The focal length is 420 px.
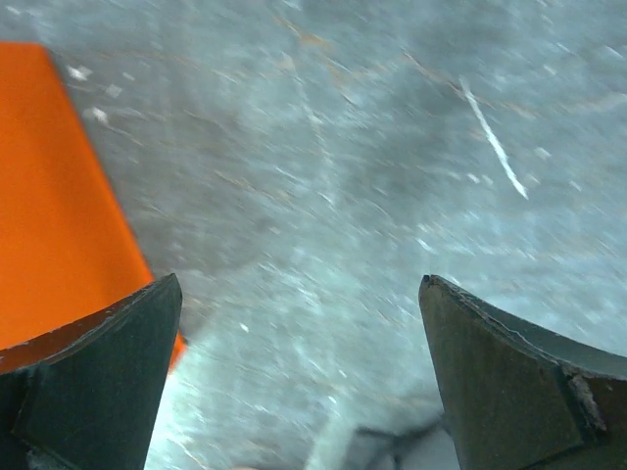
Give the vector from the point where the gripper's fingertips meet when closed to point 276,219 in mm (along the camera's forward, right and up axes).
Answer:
(103, -17, 26)

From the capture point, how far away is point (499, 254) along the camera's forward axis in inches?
9.42

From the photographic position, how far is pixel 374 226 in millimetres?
245

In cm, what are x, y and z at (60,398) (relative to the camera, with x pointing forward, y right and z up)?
(7.5, -4.6, -2.9)

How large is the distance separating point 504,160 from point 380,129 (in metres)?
0.07

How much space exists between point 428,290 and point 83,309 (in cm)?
19.3

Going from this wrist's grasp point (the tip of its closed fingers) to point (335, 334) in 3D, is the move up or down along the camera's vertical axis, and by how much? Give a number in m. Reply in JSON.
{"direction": "down", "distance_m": 0.047}

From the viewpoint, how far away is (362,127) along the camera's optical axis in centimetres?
22.6

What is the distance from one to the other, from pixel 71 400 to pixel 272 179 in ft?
0.59

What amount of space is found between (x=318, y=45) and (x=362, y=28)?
2.3 centimetres

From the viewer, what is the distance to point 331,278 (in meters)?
0.26

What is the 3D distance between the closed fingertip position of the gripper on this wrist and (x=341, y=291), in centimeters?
11.7

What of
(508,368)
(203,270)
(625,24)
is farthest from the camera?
(203,270)

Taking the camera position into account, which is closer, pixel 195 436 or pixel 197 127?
pixel 197 127

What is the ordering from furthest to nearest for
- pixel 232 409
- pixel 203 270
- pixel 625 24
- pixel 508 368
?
pixel 232 409
pixel 203 270
pixel 625 24
pixel 508 368

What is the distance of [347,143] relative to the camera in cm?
23.0

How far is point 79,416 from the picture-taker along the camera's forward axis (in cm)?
8.1

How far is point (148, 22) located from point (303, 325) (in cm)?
19.9

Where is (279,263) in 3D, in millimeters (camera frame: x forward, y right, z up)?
(263, -21, -18)

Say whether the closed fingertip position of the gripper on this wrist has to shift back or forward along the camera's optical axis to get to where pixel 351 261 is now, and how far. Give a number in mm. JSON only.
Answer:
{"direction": "forward", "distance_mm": 106}

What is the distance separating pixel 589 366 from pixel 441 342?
56 mm

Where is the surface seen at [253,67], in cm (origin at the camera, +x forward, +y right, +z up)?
(22.3, -3.2, 8.9)

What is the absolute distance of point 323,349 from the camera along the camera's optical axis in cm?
28.1

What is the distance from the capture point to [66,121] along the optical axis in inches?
9.58

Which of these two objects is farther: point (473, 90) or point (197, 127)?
point (197, 127)

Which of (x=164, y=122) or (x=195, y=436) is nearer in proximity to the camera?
(x=164, y=122)

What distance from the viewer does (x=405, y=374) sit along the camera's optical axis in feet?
0.91
